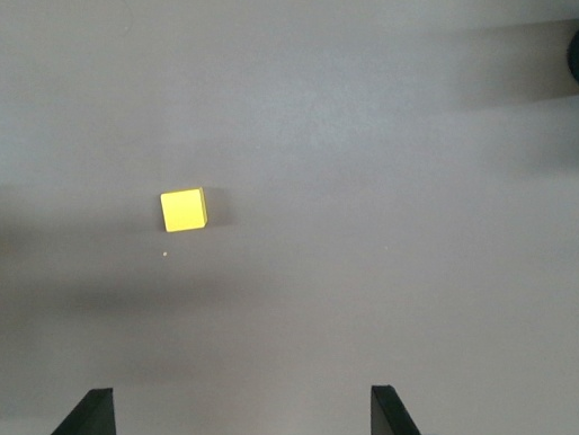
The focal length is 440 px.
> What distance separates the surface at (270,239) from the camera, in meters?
0.612 m
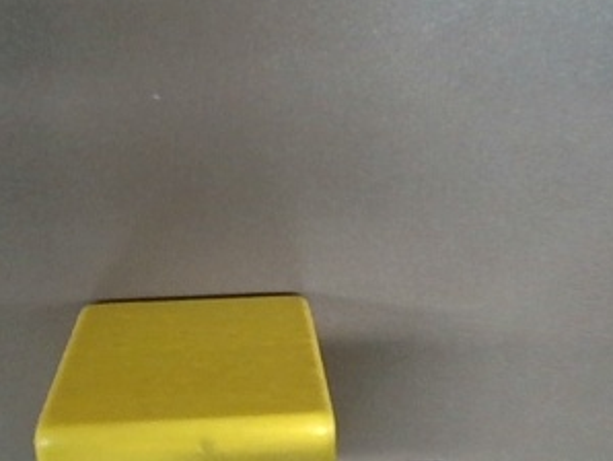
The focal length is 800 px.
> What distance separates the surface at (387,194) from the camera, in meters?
0.170 m
